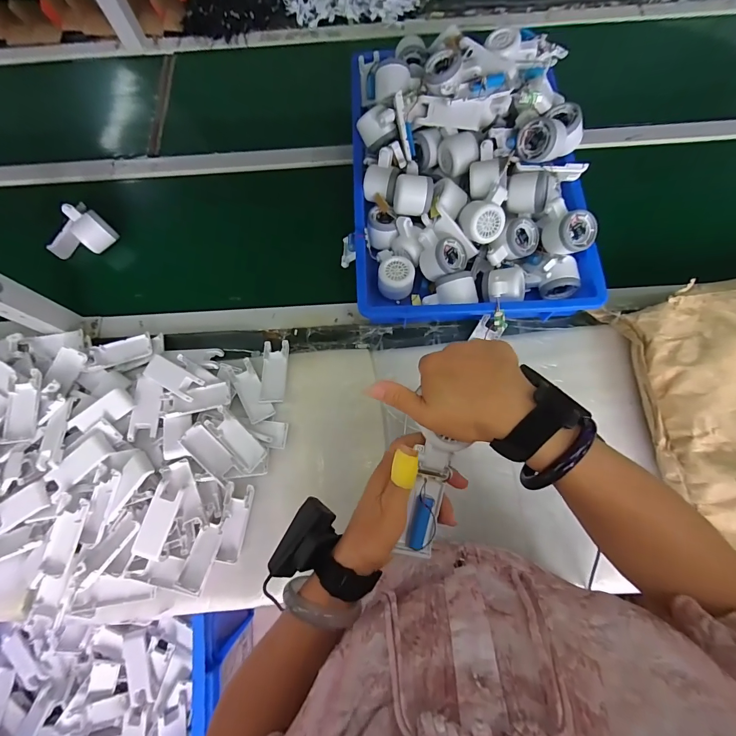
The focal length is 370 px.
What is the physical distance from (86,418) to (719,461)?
855 mm

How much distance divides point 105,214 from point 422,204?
594 millimetres

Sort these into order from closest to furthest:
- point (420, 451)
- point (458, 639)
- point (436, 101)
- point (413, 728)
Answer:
point (413, 728) < point (458, 639) < point (420, 451) < point (436, 101)

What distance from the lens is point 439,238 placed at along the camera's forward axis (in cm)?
56.5

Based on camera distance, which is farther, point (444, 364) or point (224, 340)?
point (224, 340)

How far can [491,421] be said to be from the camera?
267 mm

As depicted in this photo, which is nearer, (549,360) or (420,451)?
(420,451)

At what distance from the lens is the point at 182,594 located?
19.47 inches

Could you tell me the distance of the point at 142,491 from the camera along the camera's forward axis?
504 mm

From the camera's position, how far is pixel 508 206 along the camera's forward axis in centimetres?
58.2

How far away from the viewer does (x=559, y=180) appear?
58.5cm

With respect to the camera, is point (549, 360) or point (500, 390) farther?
point (549, 360)

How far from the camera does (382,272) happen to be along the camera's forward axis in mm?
581

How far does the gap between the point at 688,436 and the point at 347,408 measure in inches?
17.98

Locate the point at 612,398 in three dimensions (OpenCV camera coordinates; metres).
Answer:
(0.370, 0.047, 0.553)

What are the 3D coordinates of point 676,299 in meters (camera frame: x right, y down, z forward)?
(0.435, -0.097, 0.515)

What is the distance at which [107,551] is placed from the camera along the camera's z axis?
0.498 metres

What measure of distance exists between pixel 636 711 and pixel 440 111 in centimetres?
69.6

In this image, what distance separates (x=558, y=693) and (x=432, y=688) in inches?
2.83

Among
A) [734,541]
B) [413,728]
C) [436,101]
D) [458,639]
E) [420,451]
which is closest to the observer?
[413,728]

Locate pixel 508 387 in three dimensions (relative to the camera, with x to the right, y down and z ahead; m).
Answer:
(0.105, 0.014, 0.274)

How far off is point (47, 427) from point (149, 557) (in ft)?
0.779

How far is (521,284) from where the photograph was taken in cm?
56.8
